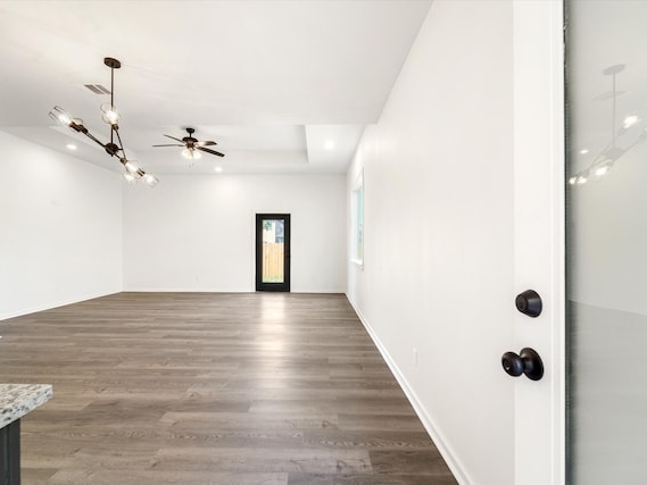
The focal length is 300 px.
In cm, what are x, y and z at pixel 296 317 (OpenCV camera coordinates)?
(-47, 126, 506)

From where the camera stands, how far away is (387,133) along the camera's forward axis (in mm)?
3194

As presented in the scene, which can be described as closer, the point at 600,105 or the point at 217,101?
the point at 600,105

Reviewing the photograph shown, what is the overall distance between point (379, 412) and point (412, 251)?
1.20m

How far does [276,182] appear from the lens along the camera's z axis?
7579mm

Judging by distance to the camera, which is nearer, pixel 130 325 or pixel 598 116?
pixel 598 116

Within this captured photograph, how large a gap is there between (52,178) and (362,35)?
250 inches

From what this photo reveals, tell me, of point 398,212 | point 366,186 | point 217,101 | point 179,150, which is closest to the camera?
point 398,212

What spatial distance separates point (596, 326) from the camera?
67 cm

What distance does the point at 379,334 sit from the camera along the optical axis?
354 centimetres

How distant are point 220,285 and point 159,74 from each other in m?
5.62

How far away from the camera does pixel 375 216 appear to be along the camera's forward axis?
3.79m

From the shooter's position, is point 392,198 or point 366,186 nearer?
point 392,198

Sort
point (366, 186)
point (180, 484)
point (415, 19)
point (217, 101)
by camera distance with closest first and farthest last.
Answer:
point (180, 484) → point (415, 19) → point (217, 101) → point (366, 186)

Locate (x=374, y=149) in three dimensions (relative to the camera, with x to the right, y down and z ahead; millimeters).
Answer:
(640, -1183, 3866)

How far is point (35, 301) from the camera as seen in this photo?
514cm

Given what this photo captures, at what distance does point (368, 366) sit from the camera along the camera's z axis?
3.05m

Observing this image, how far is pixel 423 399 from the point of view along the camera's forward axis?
6.88 feet

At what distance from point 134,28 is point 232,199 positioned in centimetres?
555

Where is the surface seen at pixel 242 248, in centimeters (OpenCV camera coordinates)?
(-206, 15, 757)

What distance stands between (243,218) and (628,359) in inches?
294

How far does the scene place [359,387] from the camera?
259 centimetres

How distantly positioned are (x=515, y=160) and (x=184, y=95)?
10.8 ft
